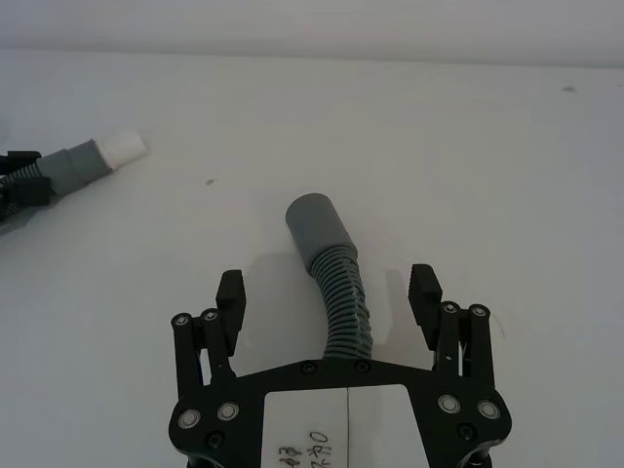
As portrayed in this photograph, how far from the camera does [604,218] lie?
0.211 meters

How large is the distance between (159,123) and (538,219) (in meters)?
0.273

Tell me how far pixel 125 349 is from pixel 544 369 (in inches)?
7.80

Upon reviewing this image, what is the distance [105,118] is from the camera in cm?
31.1

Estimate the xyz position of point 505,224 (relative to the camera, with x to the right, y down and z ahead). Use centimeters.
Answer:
(10.9, -0.5, 21.6)

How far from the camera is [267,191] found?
25.2 centimetres

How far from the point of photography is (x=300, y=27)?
34.1 cm

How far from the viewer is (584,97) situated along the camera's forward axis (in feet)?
0.912

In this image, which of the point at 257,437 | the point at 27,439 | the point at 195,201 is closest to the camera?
the point at 257,437

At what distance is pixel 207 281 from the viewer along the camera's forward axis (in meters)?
0.213

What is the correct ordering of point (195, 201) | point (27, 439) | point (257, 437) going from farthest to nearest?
point (195, 201) > point (27, 439) > point (257, 437)

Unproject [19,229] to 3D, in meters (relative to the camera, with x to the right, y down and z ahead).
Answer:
(-0.185, -0.003, 0.238)

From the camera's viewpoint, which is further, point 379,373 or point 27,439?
point 27,439

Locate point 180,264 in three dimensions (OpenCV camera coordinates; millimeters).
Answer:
(-77, 18, 221)

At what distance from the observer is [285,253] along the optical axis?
0.724 feet

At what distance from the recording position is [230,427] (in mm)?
101

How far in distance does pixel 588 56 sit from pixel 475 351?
0.297m

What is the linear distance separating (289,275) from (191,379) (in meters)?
0.092

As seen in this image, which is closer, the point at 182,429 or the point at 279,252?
the point at 182,429

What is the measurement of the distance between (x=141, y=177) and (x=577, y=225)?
269 millimetres

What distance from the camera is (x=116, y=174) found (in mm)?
260

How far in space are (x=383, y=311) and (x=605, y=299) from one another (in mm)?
107
